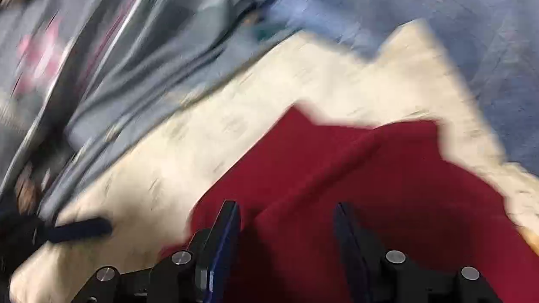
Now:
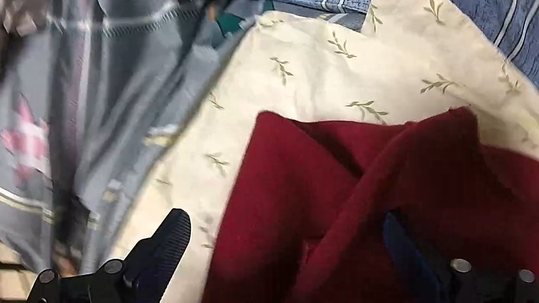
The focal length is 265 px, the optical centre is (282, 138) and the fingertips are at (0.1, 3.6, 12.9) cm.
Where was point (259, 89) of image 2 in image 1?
[280, 84]
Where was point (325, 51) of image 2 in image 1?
[339, 71]
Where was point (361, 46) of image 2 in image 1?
[367, 74]
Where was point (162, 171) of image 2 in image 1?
[172, 126]
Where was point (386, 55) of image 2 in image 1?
[385, 84]
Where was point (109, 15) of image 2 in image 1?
out of view
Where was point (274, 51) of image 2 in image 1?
[298, 61]
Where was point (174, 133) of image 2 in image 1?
[195, 98]
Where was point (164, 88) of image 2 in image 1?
[191, 63]
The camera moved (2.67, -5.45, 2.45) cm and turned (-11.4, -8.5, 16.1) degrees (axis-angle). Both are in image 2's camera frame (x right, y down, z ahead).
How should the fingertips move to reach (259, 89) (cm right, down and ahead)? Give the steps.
Same point in image 1: (280, 84)
Lens distortion: small
Corrected for the turn = (280, 84) rotated by (11.4, 8.5, -16.1) degrees = (297, 23)
Disparity in y = 23 − 89 = -66 px
Pixels from centre = 23 − 138 = -115 px
Depth = (focal length × move down − pixels from centre × move ahead) / disparity = (265 × (-5.45) − (-115) × 2.45) / (-66) = (-1444.25 − (-281.75)) / (-66) = -1162.5 / (-66) = 17.6 cm
Right of the camera = (x − centre x) × depth / focal length = (259 − 282) × 17.6 / 265 = -1.5 cm
Down from the camera = (y − centre y) × depth / focal length = (89 − 138) × 17.6 / 265 = -3.3 cm
Offset = (right, down, depth) − fingertips = (-1.5, -3.3, 17.6) − (0.1, 3.6, 12.9) = (-1.6, -6.9, 4.7) cm
Would closing now pinch that exact spot? no
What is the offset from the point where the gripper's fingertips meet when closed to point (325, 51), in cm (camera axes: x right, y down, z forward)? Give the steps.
Same point in image 1: (339, 71)
Lens distortion: small
Corrected for the turn = (339, 71) rotated by (11.4, 8.5, -16.1) degrees = (356, -14)
Disparity in y = -14 − 51 = -65 px
Pixels from centre = -14 − 138 = -152 px
Depth = (focal length × move down − pixels from centre × move ahead) / disparity = (265 × (-5.45) − (-152) × 2.45) / (-65) = (-1444.25 − (-372.4)) / (-65) = -1071.85 / (-65) = 16.5 cm
Right of the camera ≈ 2.8 cm
Down from the camera ≈ -5.7 cm
Offset = (right, down, depth) − fingertips = (2.8, -5.7, 16.5) − (0.1, 3.6, 12.9) = (2.7, -9.3, 3.6) cm
Would closing now pinch that exact spot? no
